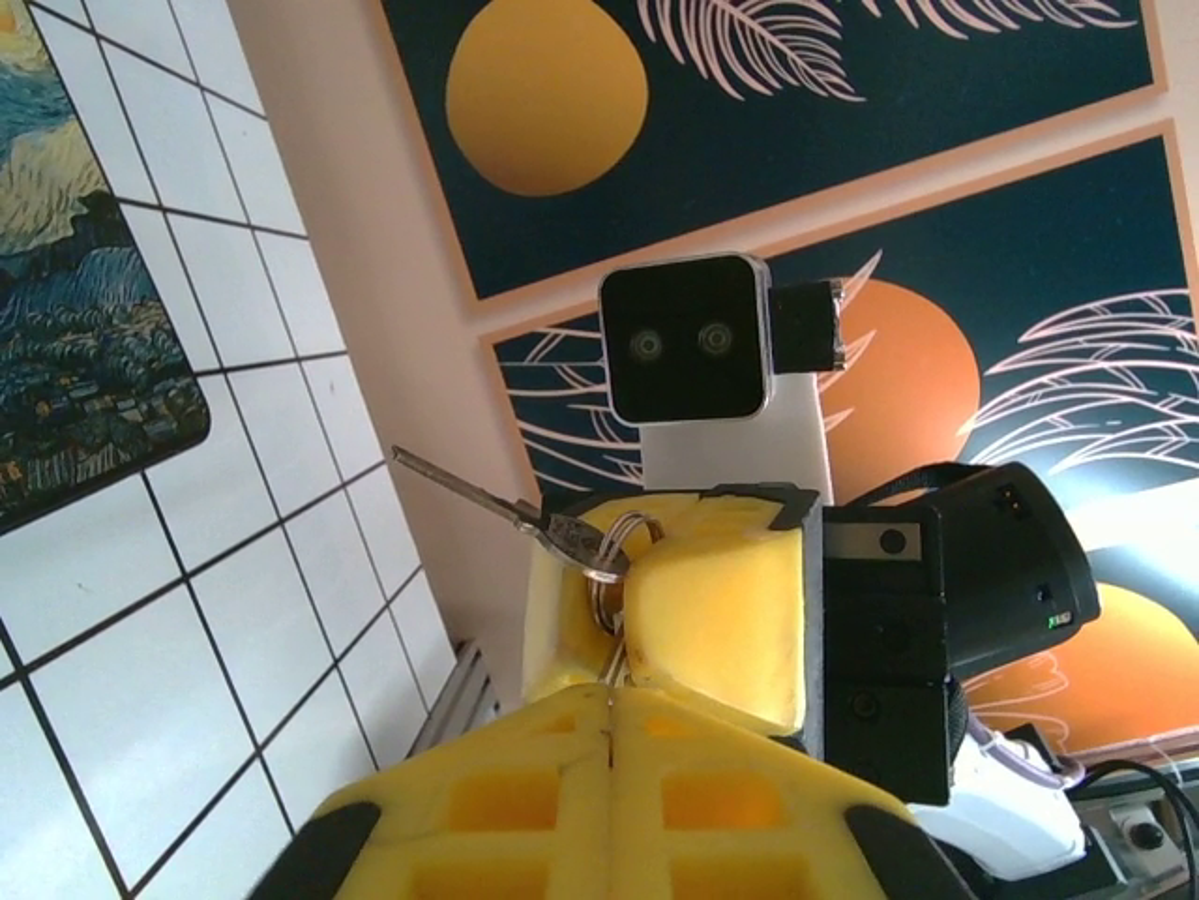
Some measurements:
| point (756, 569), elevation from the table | 0.264 metres |
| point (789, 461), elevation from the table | 0.283 metres |
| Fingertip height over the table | 0.240 metres |
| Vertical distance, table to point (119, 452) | 0.086 metres |
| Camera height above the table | 0.259 metres |
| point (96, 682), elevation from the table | 0.000 metres |
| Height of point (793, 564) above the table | 0.271 metres |
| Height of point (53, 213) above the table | 0.086 metres |
